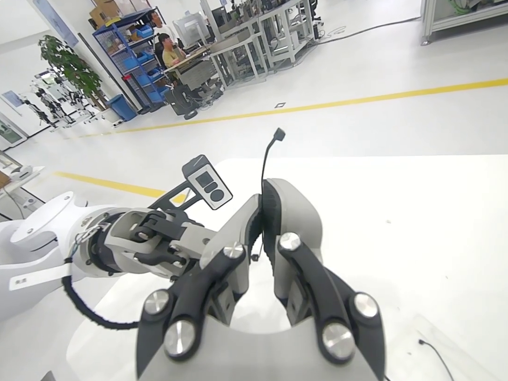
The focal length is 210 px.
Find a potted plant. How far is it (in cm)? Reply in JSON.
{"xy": [70, 62], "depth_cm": 414.2}
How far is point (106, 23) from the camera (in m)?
3.84
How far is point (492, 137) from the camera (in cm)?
121.3
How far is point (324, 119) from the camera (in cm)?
202.9
